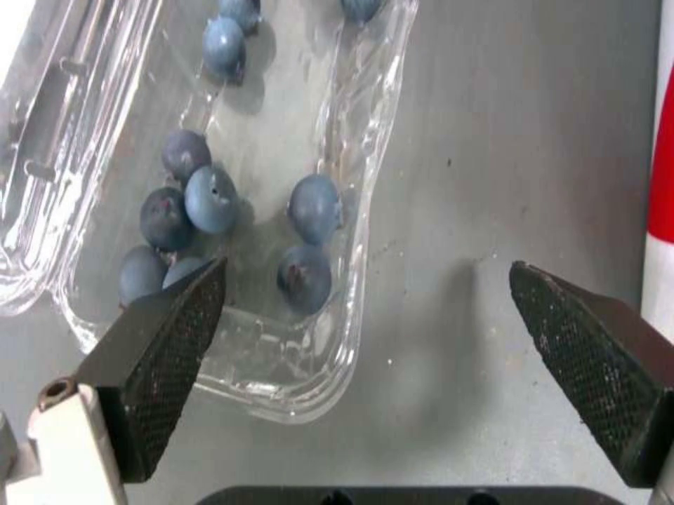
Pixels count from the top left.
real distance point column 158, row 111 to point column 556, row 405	7.6 inches
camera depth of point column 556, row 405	5.3 inches
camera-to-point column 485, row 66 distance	6.5 inches
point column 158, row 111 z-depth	6.0 inches
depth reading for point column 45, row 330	5.4 inches
